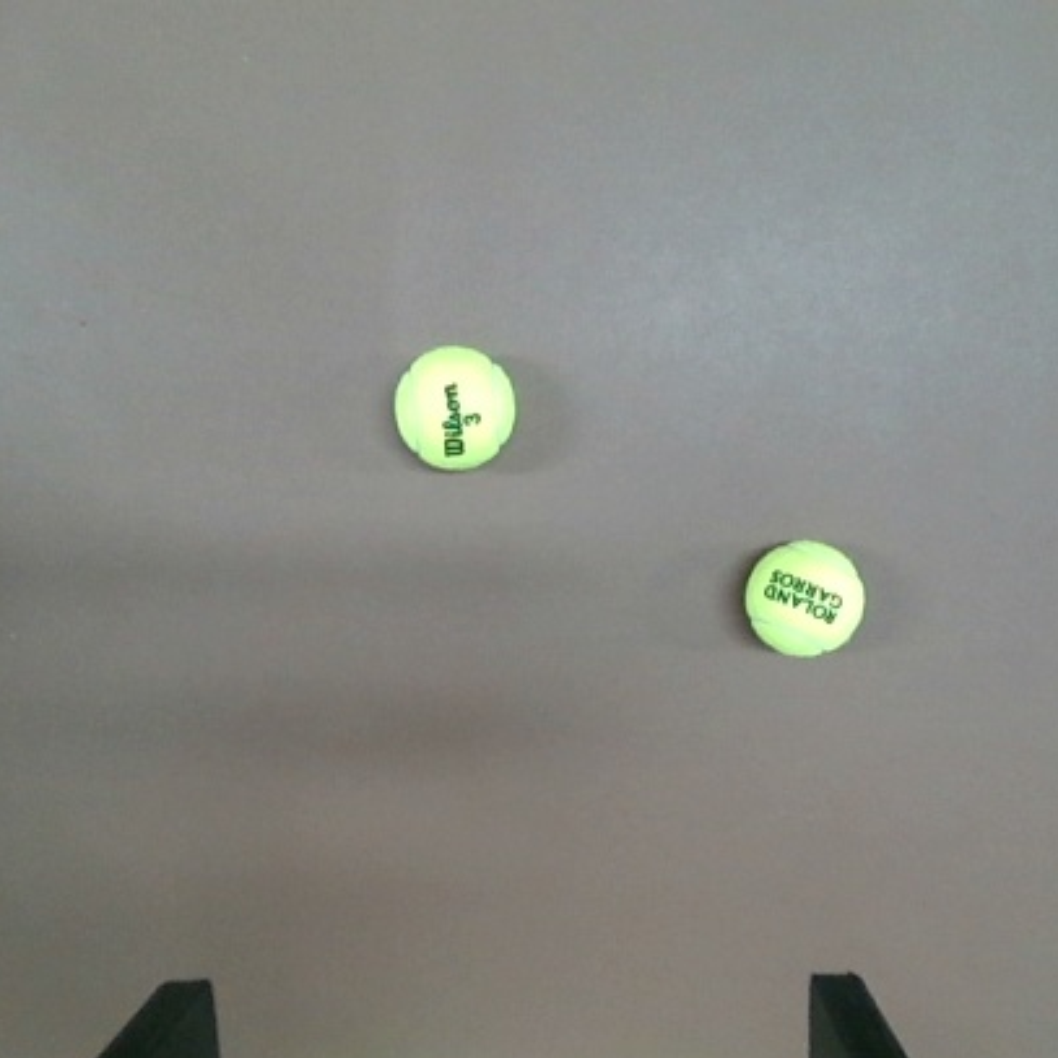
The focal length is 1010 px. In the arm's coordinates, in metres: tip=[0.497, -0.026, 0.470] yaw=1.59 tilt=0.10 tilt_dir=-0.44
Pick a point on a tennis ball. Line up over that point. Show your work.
Tennis ball: pixel (456, 404)
Spot straight below the gripper: (588, 568)
Offset right in the picture ≈ -0.069 m
Offset up in the picture ≈ 0.100 m
Picture right, in the arm's axes = (cos(yaw), sin(yaw)) = (cos(1.59), sin(1.59)) = (-0.019, 1.000)
Picture up, in the arm's axes = (-sin(yaw), cos(yaw)) = (-1.000, -0.019)
Move = offset right × picture right + offset up × picture up = -0.069 × (-0.019, 1.000) + 0.100 × (-1.000, -0.019) = (-0.099, -0.071) m
New position = tip + move = (0.497, -0.026) + (-0.099, -0.071) = (0.398, -0.097) m
Length of the move = √((-0.099)² + (-0.071)²) = 0.122 m
Lined up before moving (within 0.02 m)? 0.122 ≥ 0.02, so no
